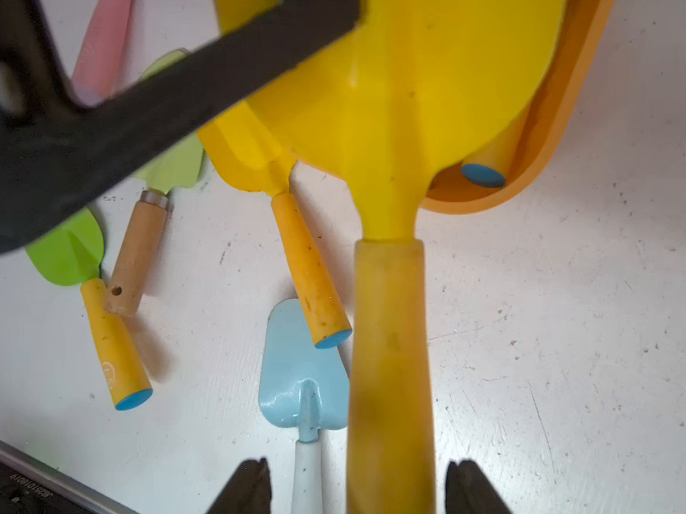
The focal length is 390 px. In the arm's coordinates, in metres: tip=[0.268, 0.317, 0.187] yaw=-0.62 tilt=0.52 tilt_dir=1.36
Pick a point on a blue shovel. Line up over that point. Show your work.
Blue shovel: pixel (303, 360)
Spot straight below the gripper: (367, 484)
Gap right in the picture ~ -0.085 m
Gap up in the picture ~ -0.014 m, after correcting for the viewing angle (in raw pixels, the point is above the landing spot)
Picture right, in the arm's axes = (cos(yaw), sin(yaw)) = (cos(-0.62), sin(-0.62)) = (0.814, -0.581)
Picture up, in the arm's axes = (-sin(yaw), cos(yaw)) = (0.581, 0.814)
Move = gap right * picture right + gap up * picture up = -0.085 * (0.814, -0.581) + (-0.014) * (0.581, 0.814) = (-0.077, 0.038) m
New position = tip + move = (0.268, 0.317) + (-0.077, 0.038) = (0.191, 0.355) m
Length of the move = sqrt((-0.077)**2 + 0.038**2) = 0.086 m
Lined up before moving (within 0.02 m)? 0.086 >= 0.02, so no
